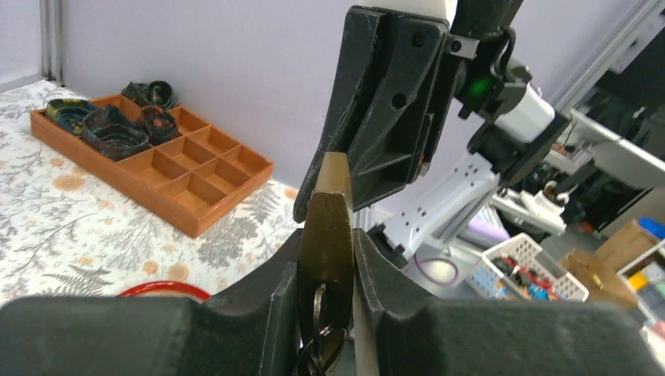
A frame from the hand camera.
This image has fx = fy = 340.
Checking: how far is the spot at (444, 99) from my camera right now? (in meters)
0.205
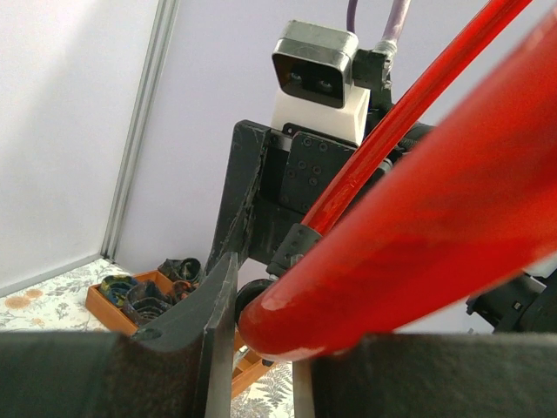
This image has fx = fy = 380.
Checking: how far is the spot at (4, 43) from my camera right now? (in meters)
0.561
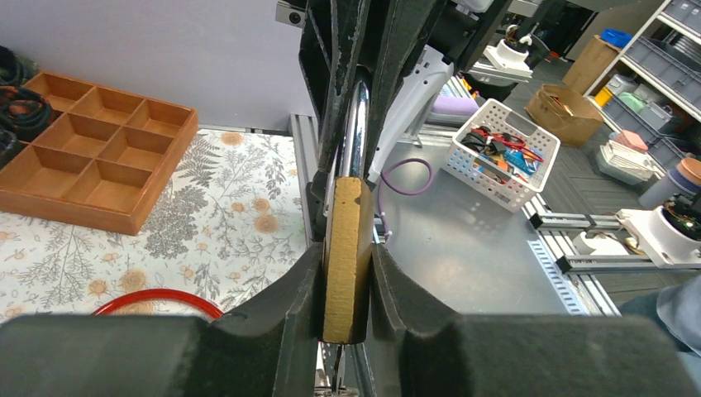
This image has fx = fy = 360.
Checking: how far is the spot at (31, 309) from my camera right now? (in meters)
0.413
